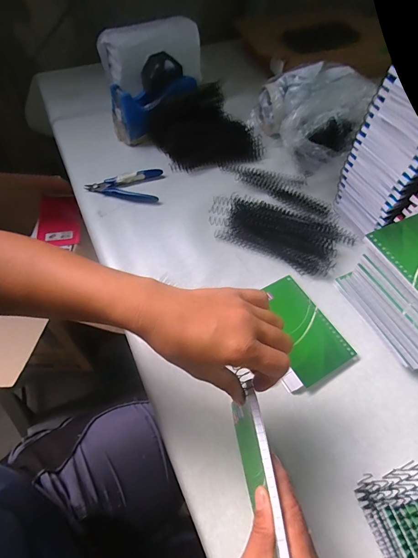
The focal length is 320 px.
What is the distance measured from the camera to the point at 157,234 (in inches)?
18.93

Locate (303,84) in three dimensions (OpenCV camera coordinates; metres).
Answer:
(0.165, -0.339, 0.567)

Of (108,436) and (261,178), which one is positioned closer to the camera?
(108,436)

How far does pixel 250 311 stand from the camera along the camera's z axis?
0.26 m

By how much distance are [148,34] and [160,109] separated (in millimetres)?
147

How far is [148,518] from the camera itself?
16.90 inches

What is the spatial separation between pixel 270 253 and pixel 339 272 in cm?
10.0

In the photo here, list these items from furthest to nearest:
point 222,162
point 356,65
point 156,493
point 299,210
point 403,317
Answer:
point 356,65, point 222,162, point 299,210, point 156,493, point 403,317

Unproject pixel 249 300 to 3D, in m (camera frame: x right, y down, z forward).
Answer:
(0.035, 0.019, 0.281)

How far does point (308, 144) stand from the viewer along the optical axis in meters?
0.49

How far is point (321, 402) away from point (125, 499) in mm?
279

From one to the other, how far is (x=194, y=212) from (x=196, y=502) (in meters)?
0.37

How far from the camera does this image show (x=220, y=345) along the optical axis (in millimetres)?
240

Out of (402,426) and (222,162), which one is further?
(222,162)

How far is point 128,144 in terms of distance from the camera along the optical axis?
23.39 inches

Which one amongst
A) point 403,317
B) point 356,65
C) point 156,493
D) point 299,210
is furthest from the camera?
point 356,65

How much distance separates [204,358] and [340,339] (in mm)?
227

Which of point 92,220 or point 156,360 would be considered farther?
point 92,220

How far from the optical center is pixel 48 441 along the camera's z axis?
0.43 meters

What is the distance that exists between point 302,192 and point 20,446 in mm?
547

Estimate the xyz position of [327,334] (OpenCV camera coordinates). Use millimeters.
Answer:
(147, 68, 401)

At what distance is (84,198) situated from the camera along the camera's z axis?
51.5 cm

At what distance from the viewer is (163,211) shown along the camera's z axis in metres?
0.51
